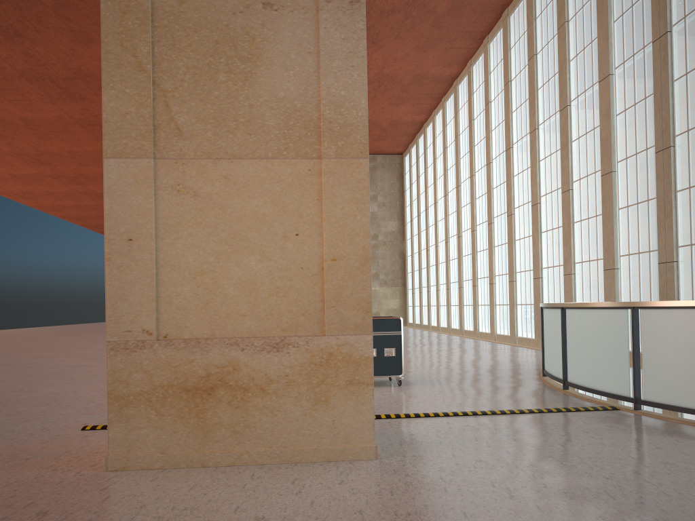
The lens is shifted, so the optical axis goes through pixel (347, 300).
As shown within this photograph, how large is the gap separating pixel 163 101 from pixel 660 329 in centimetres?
773

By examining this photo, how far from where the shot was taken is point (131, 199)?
680 cm

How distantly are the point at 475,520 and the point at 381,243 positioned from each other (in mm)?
57184

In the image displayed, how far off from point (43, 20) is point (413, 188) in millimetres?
34235

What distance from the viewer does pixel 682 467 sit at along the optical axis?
6398mm

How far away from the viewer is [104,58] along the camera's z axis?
6.79 metres

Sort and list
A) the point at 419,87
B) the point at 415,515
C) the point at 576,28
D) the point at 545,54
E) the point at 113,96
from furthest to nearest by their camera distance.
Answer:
1. the point at 419,87
2. the point at 545,54
3. the point at 576,28
4. the point at 113,96
5. the point at 415,515

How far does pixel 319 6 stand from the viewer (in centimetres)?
702

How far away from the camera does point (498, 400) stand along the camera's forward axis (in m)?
11.0

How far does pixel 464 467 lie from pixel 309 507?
2.01 meters

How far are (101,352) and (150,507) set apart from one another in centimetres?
2297

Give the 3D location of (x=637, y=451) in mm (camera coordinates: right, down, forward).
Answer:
(3430, 1793, 7100)

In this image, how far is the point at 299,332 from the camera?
6.98 metres

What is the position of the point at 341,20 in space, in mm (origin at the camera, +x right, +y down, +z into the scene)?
(-76, -3281, 7038)

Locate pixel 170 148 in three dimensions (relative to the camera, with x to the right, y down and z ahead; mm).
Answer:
(-2024, -1737, 6876)

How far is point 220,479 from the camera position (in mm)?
6285

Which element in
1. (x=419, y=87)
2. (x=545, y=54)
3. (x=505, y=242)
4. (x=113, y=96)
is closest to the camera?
(x=113, y=96)

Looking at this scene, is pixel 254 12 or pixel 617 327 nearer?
pixel 254 12

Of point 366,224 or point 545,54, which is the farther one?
point 545,54

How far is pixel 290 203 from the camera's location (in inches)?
275

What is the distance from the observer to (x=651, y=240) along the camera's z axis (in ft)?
64.2

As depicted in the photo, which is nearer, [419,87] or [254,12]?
[254,12]

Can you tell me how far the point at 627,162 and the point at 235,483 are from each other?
63.7 ft
